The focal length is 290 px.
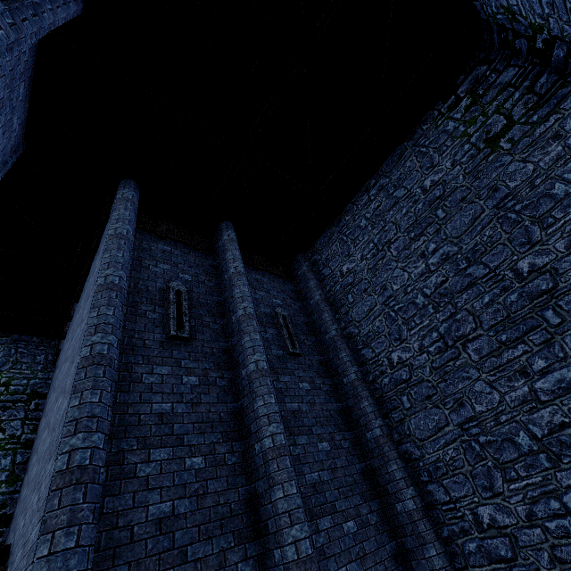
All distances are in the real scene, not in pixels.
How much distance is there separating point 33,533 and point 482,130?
11311mm

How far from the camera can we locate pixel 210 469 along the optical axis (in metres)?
4.93

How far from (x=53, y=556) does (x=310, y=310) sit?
8173 millimetres

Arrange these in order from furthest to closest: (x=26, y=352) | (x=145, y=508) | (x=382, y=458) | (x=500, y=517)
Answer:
(x=26, y=352) → (x=382, y=458) → (x=500, y=517) → (x=145, y=508)

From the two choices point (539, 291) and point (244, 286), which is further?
point (244, 286)

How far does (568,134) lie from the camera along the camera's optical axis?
5.89 m

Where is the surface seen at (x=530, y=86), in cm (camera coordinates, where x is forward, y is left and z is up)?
(666, -571, 465)

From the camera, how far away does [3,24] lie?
9.13 feet

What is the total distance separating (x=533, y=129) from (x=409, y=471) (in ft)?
27.2

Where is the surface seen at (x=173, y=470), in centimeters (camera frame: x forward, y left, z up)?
(459, 180, -298)

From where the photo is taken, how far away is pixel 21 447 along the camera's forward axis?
8.94m

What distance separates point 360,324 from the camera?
8.73m

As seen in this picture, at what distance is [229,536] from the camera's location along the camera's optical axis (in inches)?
175

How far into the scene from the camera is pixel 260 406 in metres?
5.56

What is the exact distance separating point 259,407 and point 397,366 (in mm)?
3979

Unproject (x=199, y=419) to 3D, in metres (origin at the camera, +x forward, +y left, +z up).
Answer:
(5.39, 1.63, -2.54)

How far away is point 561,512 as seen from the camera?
15.5 ft

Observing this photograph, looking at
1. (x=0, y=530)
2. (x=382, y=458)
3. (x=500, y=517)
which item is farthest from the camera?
(x=0, y=530)

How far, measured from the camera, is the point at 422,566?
5730 millimetres

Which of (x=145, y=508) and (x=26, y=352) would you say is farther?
(x=26, y=352)

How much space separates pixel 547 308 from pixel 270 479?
6033 mm

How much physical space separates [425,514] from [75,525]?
645cm
